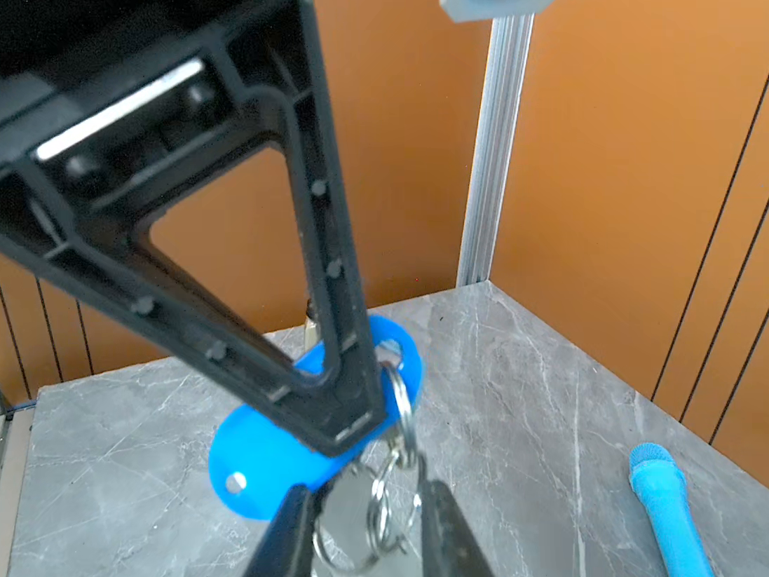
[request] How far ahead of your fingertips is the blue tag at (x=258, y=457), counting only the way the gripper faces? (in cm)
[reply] 0.6 centimetres.
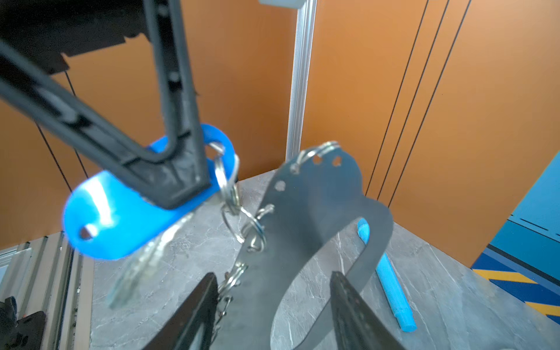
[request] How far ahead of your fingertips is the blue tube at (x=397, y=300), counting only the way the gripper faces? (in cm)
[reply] 15.8 centimetres.
